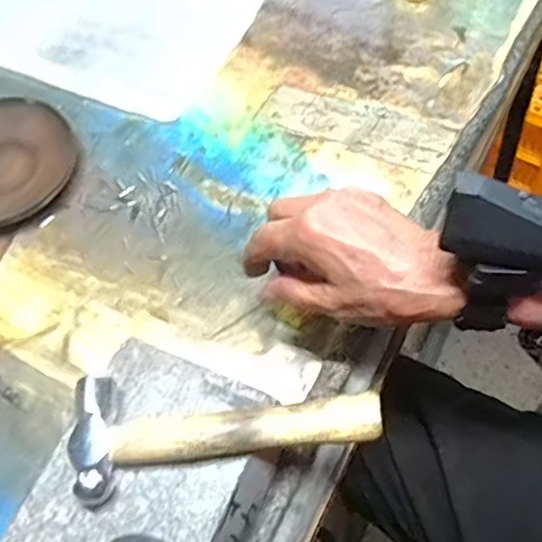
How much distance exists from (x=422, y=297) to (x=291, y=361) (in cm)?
12.0

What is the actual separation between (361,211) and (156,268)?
18.1 centimetres

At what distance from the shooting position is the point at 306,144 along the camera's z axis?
477mm

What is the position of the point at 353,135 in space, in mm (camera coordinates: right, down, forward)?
(67, -102, 474)

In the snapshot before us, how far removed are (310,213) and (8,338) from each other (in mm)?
239

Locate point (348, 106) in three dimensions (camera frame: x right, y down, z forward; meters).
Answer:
(0.066, -0.127, 0.491)

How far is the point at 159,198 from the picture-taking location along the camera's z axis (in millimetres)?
475

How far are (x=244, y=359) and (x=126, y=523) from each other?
13.0 centimetres

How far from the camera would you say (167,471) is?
0.993 feet

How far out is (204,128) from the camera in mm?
501

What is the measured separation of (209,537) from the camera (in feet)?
0.922

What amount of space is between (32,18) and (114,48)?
9.0cm

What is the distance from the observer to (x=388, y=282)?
296 millimetres

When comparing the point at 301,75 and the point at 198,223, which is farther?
the point at 301,75

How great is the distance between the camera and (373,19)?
537mm

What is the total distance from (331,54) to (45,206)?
0.256m

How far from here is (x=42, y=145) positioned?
19.89 inches

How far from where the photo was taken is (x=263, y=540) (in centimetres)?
32.6

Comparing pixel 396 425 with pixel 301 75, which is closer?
pixel 396 425

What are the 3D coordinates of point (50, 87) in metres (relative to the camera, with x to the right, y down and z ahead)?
(-0.170, -0.142, 0.545)
